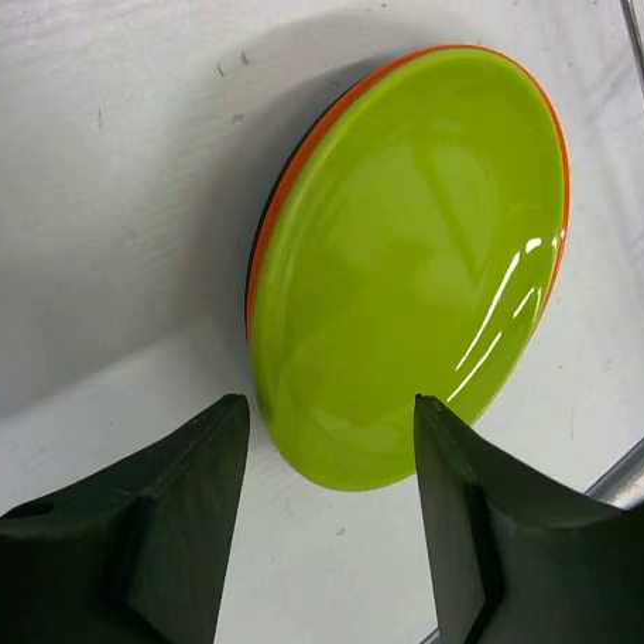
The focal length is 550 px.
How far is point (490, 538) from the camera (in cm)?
6.8
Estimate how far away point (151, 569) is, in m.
0.078
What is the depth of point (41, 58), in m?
0.127
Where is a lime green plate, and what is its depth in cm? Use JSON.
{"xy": [411, 270], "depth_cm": 20.2}
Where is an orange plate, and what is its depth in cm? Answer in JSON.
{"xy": [345, 103], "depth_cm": 14.7}
